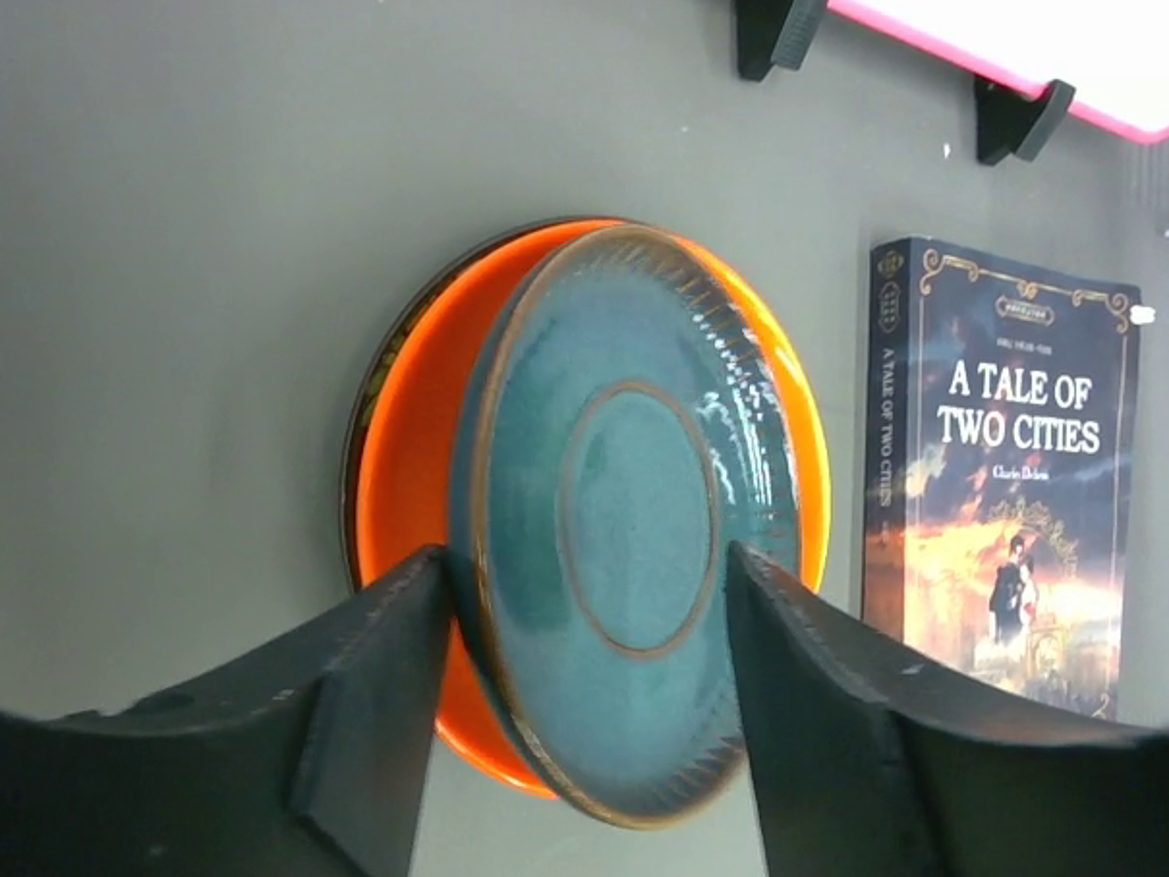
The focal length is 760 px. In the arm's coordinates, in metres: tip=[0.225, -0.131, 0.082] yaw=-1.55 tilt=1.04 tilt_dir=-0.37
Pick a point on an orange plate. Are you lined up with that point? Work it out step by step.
Orange plate: at (406, 454)
Spot straight below the gripper: (539, 556)
Offset right in the image ~ -0.026 m
Offset up in the image ~ 0.023 m
Image right, in the arm's axes = (cos(yaw), sin(yaw)) = (cos(-1.55), sin(-1.55)) = (0.021, -1.000)
Image up, in the arm's axes = (-sin(yaw), cos(yaw)) = (1.000, 0.021)
Move = offset right * image right + offset up * image up = -0.026 * (0.021, -1.000) + 0.023 * (1.000, 0.021) = (0.022, 0.026) m
New position = tip + move = (0.225, -0.131) + (0.022, 0.026) = (0.247, -0.105) m
Length of the move = sqrt(0.022**2 + 0.026**2) = 0.034 m
Lined up (within 0.02 m)? 0.034 >= 0.02, so no
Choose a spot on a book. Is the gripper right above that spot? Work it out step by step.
Book: at (1003, 362)
Spot straight below the gripper: (539, 556)
Offset right in the image ~ 0.225 m
Offset up in the image ~ 0.068 m
Image right, in the arm's axes = (cos(yaw), sin(yaw)) = (cos(-1.55), sin(-1.55)) = (0.021, -1.000)
Image up, in the arm's axes = (-sin(yaw), cos(yaw)) = (1.000, 0.021)
Move = offset right * image right + offset up * image up = 0.225 * (0.021, -1.000) + 0.068 * (1.000, 0.021) = (0.073, -0.224) m
New position = tip + move = (0.225, -0.131) + (0.073, -0.224) = (0.298, -0.355) m
Length of the move = sqrt(0.073**2 + (-0.224)**2) = 0.236 m
Lined up (within 0.02 m)? 0.236 >= 0.02, so no
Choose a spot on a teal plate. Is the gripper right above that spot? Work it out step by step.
Teal plate: at (621, 443)
Spot straight below the gripper: (539, 556)
Offset right in the image ~ 0.028 m
Offset up in the image ~ 0.026 m
Image right, in the arm's axes = (cos(yaw), sin(yaw)) = (cos(-1.55), sin(-1.55)) = (0.021, -1.000)
Image up, in the arm's axes = (-sin(yaw), cos(yaw)) = (1.000, 0.021)
Move = offset right * image right + offset up * image up = 0.028 * (0.021, -1.000) + 0.026 * (1.000, 0.021) = (0.027, -0.027) m
New position = tip + move = (0.225, -0.131) + (0.027, -0.027) = (0.252, -0.158) m
Length of the move = sqrt(0.027**2 + (-0.027)**2) = 0.038 m
Lined up (within 0.02 m)? 0.038 >= 0.02, so no
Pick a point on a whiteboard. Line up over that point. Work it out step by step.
Whiteboard: at (1123, 53)
Spot straight below the gripper: (539, 556)
Offset right in the image ~ 0.270 m
Offset up in the image ~ 0.196 m
Image right, in the arm's axes = (cos(yaw), sin(yaw)) = (cos(-1.55), sin(-1.55)) = (0.021, -1.000)
Image up, in the arm's axes = (-sin(yaw), cos(yaw)) = (1.000, 0.021)
Move = offset right * image right + offset up * image up = 0.270 * (0.021, -1.000) + 0.196 * (1.000, 0.021) = (0.202, -0.266) m
New position = tip + move = (0.225, -0.131) + (0.202, -0.266) = (0.427, -0.397) m
Length of the move = sqrt(0.202**2 + (-0.266)**2) = 0.334 m
Lined up before moving (within 0.02 m)? 0.334 >= 0.02, so no
